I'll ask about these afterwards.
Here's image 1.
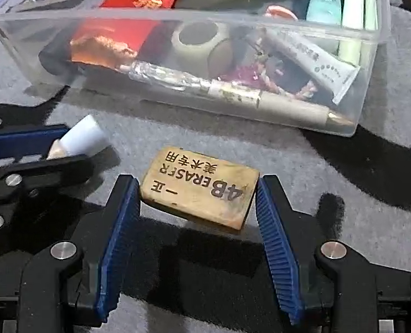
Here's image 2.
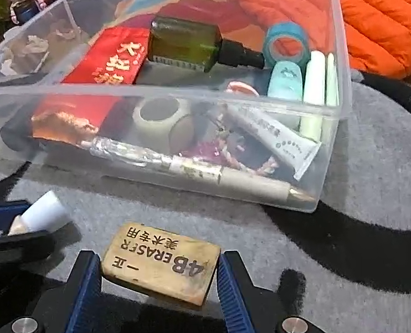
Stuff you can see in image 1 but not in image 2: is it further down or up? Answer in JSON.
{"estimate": "down"}
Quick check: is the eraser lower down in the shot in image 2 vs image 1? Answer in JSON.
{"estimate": "yes"}
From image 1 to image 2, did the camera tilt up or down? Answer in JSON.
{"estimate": "up"}
